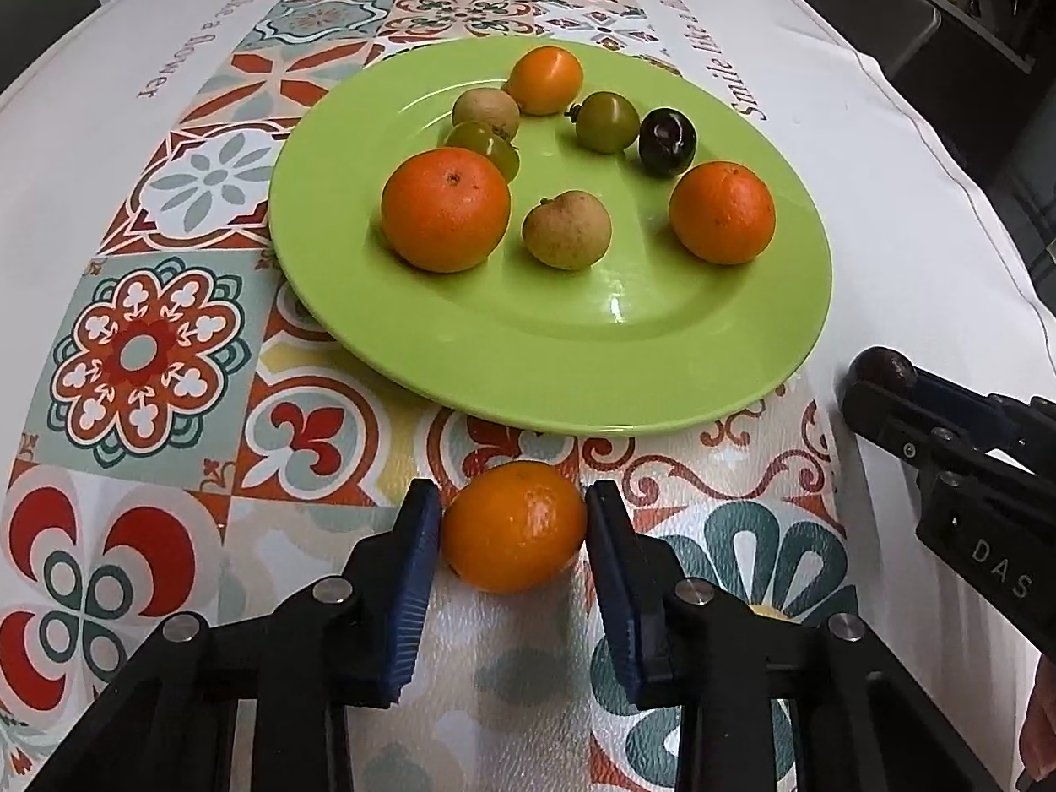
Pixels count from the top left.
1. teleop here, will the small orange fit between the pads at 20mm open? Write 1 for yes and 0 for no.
0
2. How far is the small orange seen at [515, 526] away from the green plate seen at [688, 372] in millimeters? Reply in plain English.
Best guess: 71mm.
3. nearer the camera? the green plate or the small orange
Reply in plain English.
Looks like the small orange.
